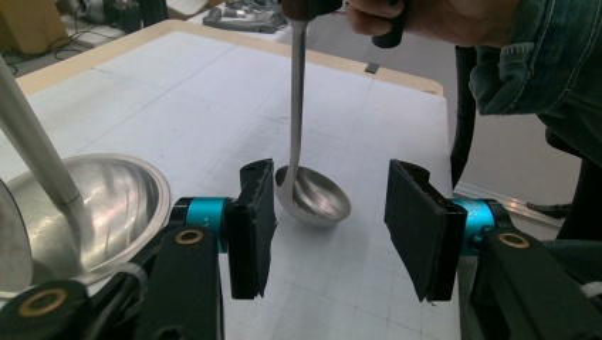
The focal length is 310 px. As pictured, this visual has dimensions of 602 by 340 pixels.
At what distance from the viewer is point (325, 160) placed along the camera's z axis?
0.342 meters

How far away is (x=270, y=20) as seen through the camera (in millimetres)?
1862

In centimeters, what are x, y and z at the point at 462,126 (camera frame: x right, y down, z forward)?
(17.7, -4.7, 33.7)

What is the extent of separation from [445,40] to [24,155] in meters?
0.311

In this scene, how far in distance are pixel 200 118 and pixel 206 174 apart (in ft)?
0.331

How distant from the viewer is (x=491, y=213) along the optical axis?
3.03 inches

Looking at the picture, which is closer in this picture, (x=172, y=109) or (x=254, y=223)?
(x=254, y=223)

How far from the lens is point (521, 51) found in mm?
215

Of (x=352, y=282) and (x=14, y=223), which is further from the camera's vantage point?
(x=352, y=282)

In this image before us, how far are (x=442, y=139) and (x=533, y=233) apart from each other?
1.001 metres

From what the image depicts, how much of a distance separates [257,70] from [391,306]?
1.287ft

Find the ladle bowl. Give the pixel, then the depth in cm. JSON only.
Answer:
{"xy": [317, 193], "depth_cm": 26.8}

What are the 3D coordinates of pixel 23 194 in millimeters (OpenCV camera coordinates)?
(-232, 21, 255)

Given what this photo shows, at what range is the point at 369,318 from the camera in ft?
0.715

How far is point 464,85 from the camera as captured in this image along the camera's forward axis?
0.310m

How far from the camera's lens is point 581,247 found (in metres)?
0.355

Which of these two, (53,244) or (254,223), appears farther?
(53,244)

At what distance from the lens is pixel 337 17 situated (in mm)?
2717
